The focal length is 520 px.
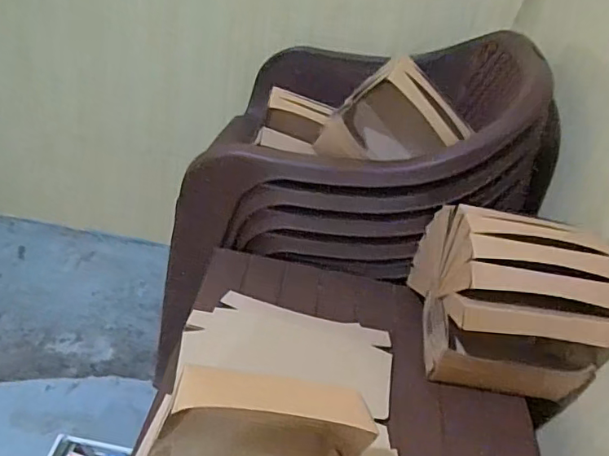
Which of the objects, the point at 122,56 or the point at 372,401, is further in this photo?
the point at 122,56

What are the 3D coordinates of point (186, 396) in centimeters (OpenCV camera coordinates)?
(-9.5, 13.6, 42.1)

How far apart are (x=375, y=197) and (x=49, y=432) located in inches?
35.08

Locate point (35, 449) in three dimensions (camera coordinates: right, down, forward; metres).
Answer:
(-0.564, 0.464, 1.088)

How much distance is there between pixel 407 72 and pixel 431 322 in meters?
0.38

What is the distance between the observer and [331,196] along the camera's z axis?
2.622 ft

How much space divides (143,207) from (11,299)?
1.494 ft

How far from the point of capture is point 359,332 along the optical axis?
2.355 ft

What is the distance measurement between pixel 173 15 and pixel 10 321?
909 millimetres

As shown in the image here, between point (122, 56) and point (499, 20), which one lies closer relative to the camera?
point (499, 20)

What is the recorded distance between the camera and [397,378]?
66.2cm

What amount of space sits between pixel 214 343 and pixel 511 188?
1.606 feet

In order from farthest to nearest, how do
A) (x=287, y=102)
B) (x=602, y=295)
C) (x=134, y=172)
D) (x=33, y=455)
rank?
(x=134, y=172), (x=33, y=455), (x=287, y=102), (x=602, y=295)

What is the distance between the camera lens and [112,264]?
1559 mm

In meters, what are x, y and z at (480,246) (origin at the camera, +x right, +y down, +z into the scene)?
(0.201, 0.021, 0.604)

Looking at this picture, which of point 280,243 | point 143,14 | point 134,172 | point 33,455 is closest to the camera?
point 280,243

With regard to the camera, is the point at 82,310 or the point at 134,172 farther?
the point at 134,172

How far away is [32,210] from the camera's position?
166.3 centimetres

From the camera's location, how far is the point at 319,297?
2.523 feet

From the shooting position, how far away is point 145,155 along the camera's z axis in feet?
5.14

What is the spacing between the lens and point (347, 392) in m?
0.47

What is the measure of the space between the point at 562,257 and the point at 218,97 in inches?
40.09

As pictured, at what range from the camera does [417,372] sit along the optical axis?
674 mm
